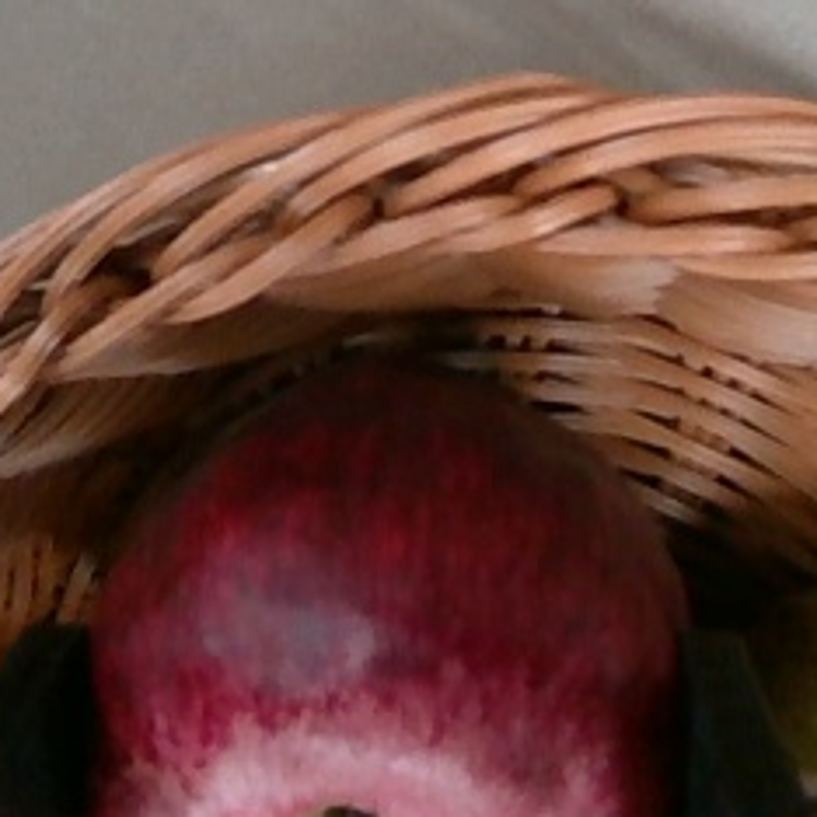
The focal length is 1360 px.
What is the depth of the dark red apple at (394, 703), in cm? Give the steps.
Actual size ≈ 5.9 cm
Edge pixels: (96, 703), (675, 703)
Size in pixels = 675 − 96 = 579 px
Distance from the camera = focal length × actual size / size in pixels = 1360 × 5.9 / 579 = 13.9 cm
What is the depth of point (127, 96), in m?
0.207
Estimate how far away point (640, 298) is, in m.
0.176
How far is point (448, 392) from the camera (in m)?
0.154
